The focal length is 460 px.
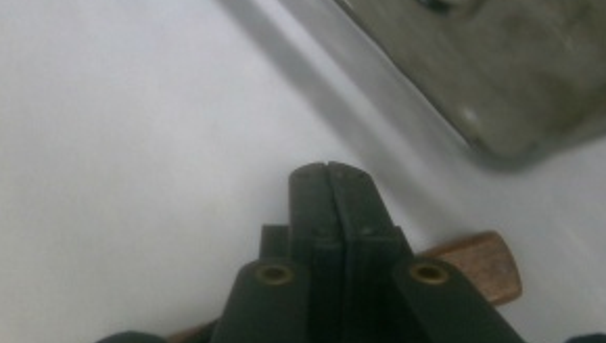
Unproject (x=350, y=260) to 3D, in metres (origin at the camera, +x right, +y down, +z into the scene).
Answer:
(0.008, 0.014, 0.074)

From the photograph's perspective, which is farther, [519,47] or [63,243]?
[63,243]

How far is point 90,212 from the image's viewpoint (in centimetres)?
11.1

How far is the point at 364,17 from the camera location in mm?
115

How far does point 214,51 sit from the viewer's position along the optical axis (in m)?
0.120

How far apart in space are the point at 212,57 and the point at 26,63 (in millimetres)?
50

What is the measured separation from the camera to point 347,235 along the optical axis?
0.075 m

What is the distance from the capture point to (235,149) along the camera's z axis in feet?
0.378

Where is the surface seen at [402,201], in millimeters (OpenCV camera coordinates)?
(24, 7, 114)

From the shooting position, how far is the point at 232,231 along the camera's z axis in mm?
111

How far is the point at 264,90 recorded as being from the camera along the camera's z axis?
11.8 cm

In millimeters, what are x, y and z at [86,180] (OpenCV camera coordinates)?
(-55, 2, 113)

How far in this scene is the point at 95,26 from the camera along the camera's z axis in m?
0.121

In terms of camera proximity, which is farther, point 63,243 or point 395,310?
point 63,243

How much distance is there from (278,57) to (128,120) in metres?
0.043

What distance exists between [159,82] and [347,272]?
74mm

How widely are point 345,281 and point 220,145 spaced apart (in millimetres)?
55

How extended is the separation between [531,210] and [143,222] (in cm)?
9.6

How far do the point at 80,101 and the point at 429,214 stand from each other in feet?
0.309

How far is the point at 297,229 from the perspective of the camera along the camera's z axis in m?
0.077

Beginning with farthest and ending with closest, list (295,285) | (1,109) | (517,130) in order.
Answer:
(1,109), (517,130), (295,285)

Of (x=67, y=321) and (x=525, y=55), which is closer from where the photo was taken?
(x=525, y=55)

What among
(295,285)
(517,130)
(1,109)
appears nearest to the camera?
(295,285)
